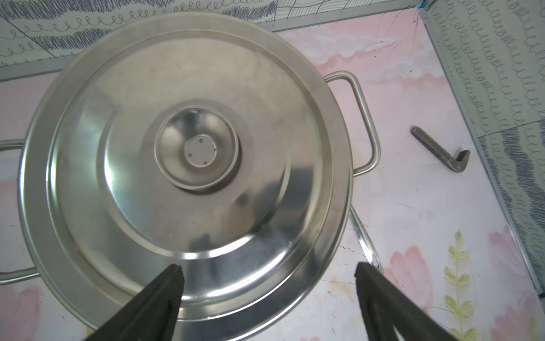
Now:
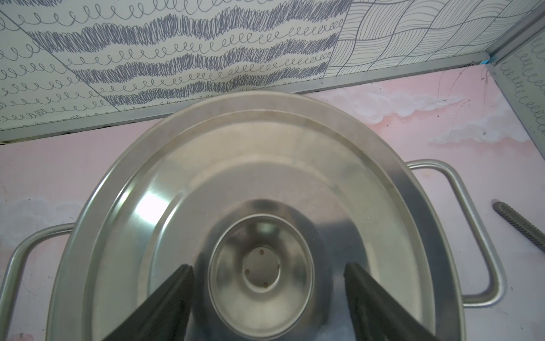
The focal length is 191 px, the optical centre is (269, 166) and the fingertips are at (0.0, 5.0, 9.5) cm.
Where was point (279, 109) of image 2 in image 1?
[213, 29]
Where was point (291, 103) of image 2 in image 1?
[224, 24]
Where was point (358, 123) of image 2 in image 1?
[284, 43]
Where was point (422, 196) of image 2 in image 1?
[329, 94]
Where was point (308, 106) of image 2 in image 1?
[240, 27]
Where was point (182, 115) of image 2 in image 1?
[119, 34]
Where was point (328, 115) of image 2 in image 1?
[258, 35]
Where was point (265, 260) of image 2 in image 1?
[204, 147]
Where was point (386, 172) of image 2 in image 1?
[301, 78]
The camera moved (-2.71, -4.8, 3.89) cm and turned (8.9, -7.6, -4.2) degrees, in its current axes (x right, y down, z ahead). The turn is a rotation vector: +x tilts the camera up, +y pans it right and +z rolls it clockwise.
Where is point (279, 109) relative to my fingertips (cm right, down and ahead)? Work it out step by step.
Same point in image 1: (213, 29)
Lens distortion: small, but non-square pixels can throw off triangulation
Depth by eye ≈ 15.7 cm
Right of the camera ≈ 0.9 cm
Down from the camera ≈ -4.4 cm
Offset = (right, down, depth) - fingertips = (0.9, -4.4, 15.7) - (0.0, 5.0, 9.5) = (0.9, -9.4, 6.2) cm
Between the fingers? no
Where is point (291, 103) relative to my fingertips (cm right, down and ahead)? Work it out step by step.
Same point in image 1: (224, 24)
Lens distortion: small, but non-square pixels can throw off triangulation
Depth by eye ≈ 15.9 cm
Right of the camera ≈ 1.8 cm
Down from the camera ≈ -4.9 cm
Offset = (right, down, depth) - fingertips = (1.8, -4.9, 15.9) - (0.0, 5.0, 9.5) = (1.8, -9.9, 6.4) cm
Between the fingers? no
